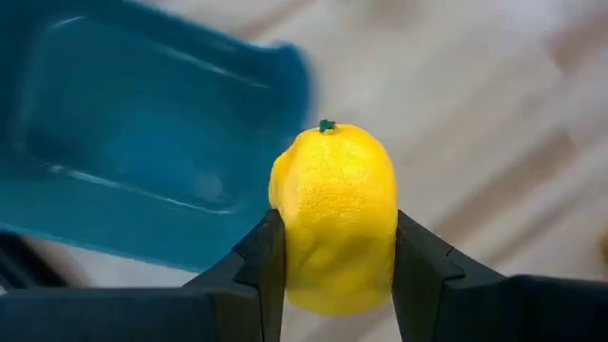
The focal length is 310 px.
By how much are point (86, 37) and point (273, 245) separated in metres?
0.237

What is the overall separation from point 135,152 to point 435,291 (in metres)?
0.240

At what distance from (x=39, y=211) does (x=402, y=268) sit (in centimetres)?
21.2

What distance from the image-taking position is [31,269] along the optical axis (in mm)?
233

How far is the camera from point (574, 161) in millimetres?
313

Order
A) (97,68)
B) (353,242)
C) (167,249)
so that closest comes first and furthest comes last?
(353,242) < (167,249) < (97,68)

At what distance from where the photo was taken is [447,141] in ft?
0.936

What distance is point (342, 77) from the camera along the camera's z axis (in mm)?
260

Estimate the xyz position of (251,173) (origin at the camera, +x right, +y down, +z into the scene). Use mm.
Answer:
(-45, 0, 255)

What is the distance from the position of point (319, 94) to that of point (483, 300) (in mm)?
227

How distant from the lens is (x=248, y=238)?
79 millimetres

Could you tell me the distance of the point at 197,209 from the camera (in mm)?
249

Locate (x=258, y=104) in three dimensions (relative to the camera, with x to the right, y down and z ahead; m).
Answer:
(-0.038, -0.056, 0.249)

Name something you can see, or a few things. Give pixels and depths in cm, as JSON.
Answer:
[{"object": "blue-grey tub", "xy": [142, 133], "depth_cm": 23.7}, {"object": "yellow lemon", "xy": [332, 214], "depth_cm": 8.9}]

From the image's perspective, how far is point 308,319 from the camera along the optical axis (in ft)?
0.938

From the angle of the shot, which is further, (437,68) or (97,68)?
(437,68)

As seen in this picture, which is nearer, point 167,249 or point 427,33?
point 167,249

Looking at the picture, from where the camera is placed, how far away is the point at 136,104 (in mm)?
234
